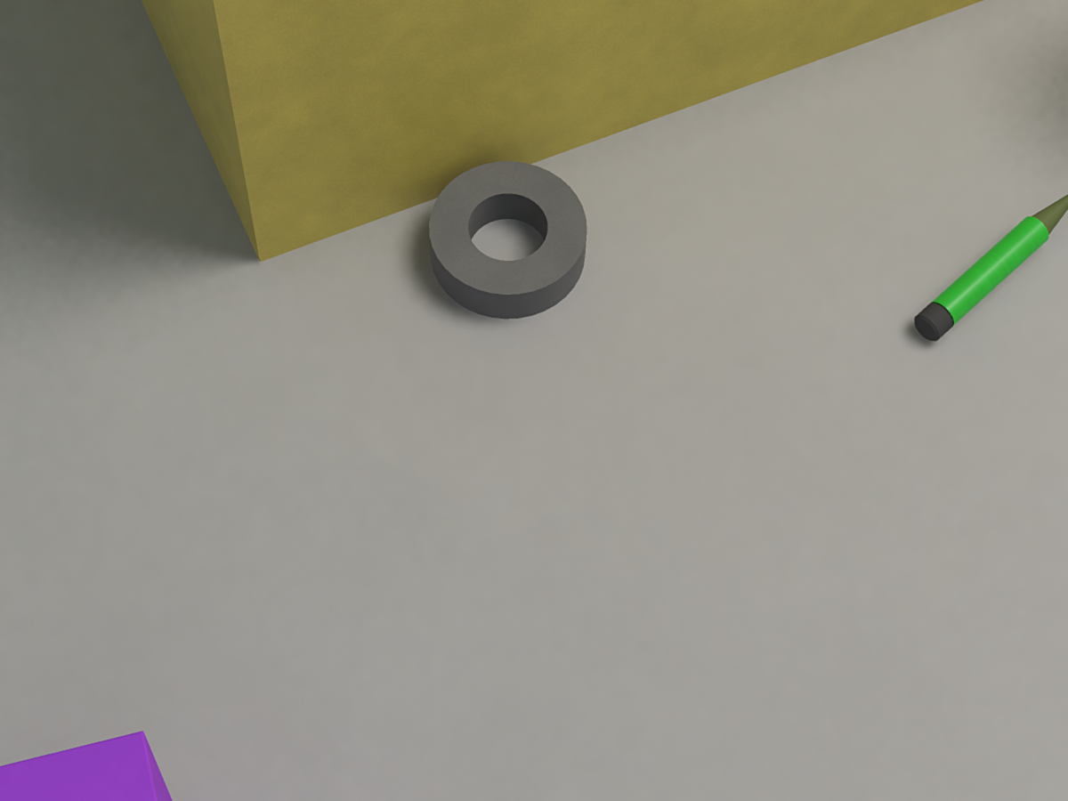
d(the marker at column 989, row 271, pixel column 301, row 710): 32.4 cm.
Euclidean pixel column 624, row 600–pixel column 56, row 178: 29.8 cm.
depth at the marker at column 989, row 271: 87.9 cm.
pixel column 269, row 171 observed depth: 84.0 cm.
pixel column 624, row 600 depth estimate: 82.3 cm.
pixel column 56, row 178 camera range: 90.8 cm.
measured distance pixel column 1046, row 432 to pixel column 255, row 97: 33.2 cm.
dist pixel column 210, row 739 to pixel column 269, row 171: 21.6 cm.
